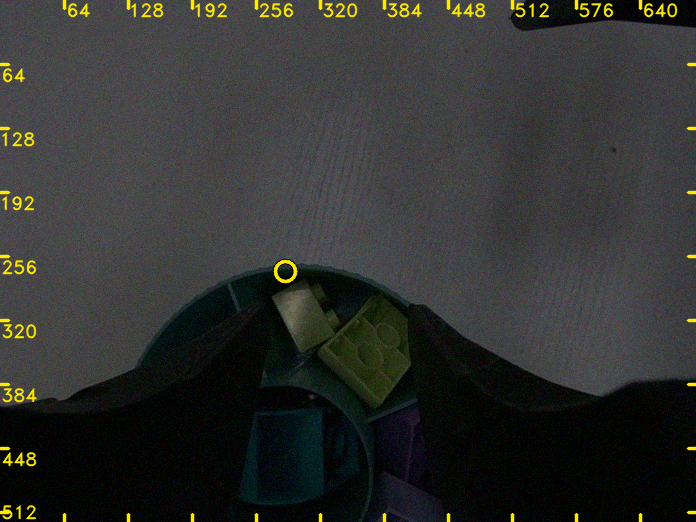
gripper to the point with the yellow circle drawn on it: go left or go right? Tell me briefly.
Looks like left.
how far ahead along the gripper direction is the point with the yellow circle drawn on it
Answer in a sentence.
I'd say 31 mm.
